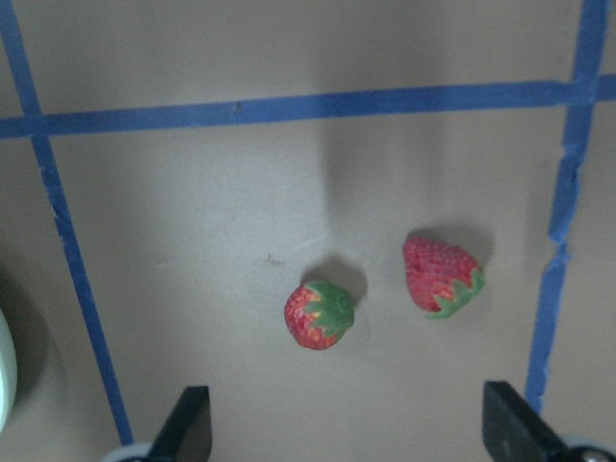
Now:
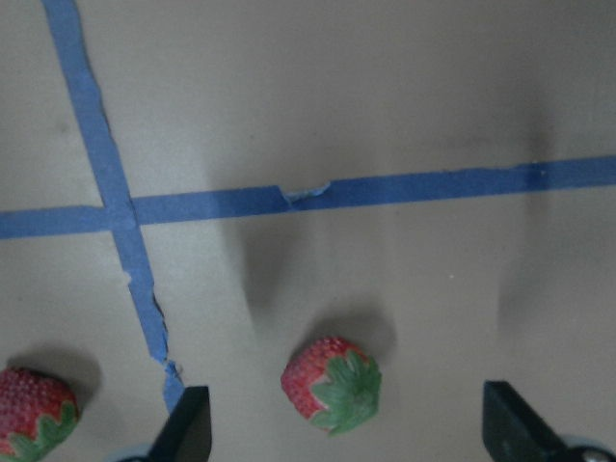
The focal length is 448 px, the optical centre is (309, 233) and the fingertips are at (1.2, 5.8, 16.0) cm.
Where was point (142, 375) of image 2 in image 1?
[531, 255]
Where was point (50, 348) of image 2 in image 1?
[456, 222]
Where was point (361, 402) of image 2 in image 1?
out of view
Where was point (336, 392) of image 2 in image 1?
out of view
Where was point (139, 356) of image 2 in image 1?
[537, 235]
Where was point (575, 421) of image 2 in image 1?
out of view
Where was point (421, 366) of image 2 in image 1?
out of view
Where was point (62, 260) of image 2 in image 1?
[506, 134]
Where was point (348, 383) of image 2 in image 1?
out of view
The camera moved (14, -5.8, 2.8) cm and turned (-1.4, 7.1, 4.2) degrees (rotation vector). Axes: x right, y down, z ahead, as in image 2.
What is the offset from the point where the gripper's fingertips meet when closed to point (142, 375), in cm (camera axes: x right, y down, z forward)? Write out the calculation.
Match in image 1: (531, 255)
Lens distortion: small
With the camera's turn undone = (531, 255) rotated by (1.4, -7.1, -4.2) degrees = (466, 230)
Parallax in x = 466 - 142 = 324 px
Pixels from centre = 466 - 309 = 157 px
Depth = (focal length * move right - pixels from centre * move ahead) / parallax = (448 * 14 - 157 * 2.8) / 324 = (6272 - 439.6) / 324 = 5832.4 / 324 = 18.0 cm
Right of the camera = (x - centre x) * depth / focal length = (142 - 309) * 18.0 / 448 = -6.7 cm
Down from the camera = (y - centre y) * depth / focal length = (375 - 233) * 18.0 / 448 = 5.7 cm
Offset = (right, down, depth) - fingertips = (-6.7, 5.7, 18.0) - (1.2, 5.8, 16.0) = (-7.9, -0.1, 2.0) cm
Between the fingers? no
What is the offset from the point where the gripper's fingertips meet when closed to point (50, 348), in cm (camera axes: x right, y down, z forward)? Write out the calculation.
Match in image 1: (456, 222)
Lens distortion: small
With the camera's turn undone = (456, 222) rotated by (1.4, -7.1, -4.2) degrees = (395, 203)
Parallax in x = 395 - 50 = 345 px
Pixels from centre = 395 - 309 = 86 px
Depth = (focal length * move right - pixels from centre * move ahead) / parallax = (448 * 14 - 86 * 2.8) / 345 = (6272 - 240.8) / 345 = 6031.2 / 345 = 17.5 cm
Right of the camera = (x - centre x) * depth / focal length = (50 - 309) * 17.5 / 448 = -10.1 cm
Down from the camera = (y - centre y) * depth / focal length = (348 - 233) * 17.5 / 448 = 4.5 cm
Offset = (right, down, depth) - fingertips = (-10.1, 4.5, 17.5) - (1.2, 5.8, 16.0) = (-11.3, -1.3, 1.5) cm
Between the fingers? no
